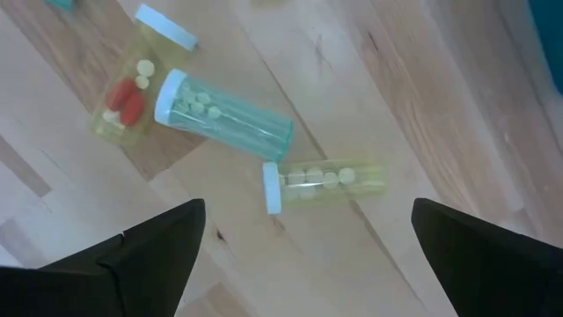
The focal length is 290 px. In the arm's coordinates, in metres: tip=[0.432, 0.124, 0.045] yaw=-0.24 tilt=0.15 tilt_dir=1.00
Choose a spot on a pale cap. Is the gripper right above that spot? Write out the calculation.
Pale cap: at (273, 188)
Going straight down, the gripper lands at: (296, 171)
Offset right in the picture ≈ -0.014 m
Offset up in the picture ≈ -0.001 m
Picture right, in the arm's axes = (cos(yaw), sin(yaw)) = (cos(-0.24), sin(-0.24)) = (0.971, -0.238)
Picture up, in the arm's axes = (-sin(yaw), cos(yaw)) = (0.238, 0.971)
Move = offset right * picture right + offset up * picture up = -0.014 * (0.971, -0.238) + (-0.001) * (0.238, 0.971) = (-0.014, 0.002) m
New position = tip + move = (0.432, 0.124) + (-0.014, 0.002) = (0.418, 0.126) m
Distance to move = sqrt((-0.014)^2 + 0.002^2) = 0.014 m
Lined up (within 0.02 m)? 0.014 < 0.02, so yes
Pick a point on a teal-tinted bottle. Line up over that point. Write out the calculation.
Teal-tinted bottle: at (222, 115)
Going straight down, the gripper lands at: (296, 171)
Offset right in the picture ≈ -0.038 m
Offset up in the picture ≈ 0.033 m
Picture right, in the arm's axes = (cos(yaw), sin(yaw)) = (cos(-0.24), sin(-0.24)) = (0.971, -0.238)
Picture up, in the arm's axes = (-sin(yaw), cos(yaw)) = (0.238, 0.971)
Move = offset right * picture right + offset up * picture up = -0.038 * (0.971, -0.238) + 0.033 * (0.238, 0.971) = (-0.029, 0.041) m
New position = tip + move = (0.432, 0.124) + (-0.029, 0.041) = (0.403, 0.165) m
Distance to move = sqrt((-0.029)^2 + 0.041^2) = 0.050 m
Lined up to begin with (within 0.02 m)? 0.050 >= 0.02, so no
